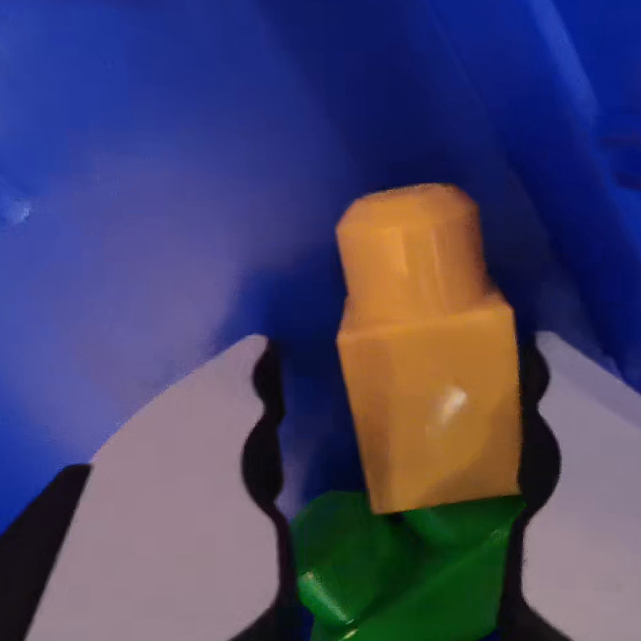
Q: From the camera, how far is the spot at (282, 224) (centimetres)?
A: 14.2 centimetres
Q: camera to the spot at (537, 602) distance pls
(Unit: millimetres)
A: 66 millimetres
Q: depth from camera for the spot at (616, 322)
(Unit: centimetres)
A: 11.9 centimetres
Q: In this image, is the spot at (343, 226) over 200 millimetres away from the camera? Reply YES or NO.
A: NO
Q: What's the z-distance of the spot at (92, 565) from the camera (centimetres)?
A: 7.8 centimetres
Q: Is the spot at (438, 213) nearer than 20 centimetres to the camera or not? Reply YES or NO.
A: YES
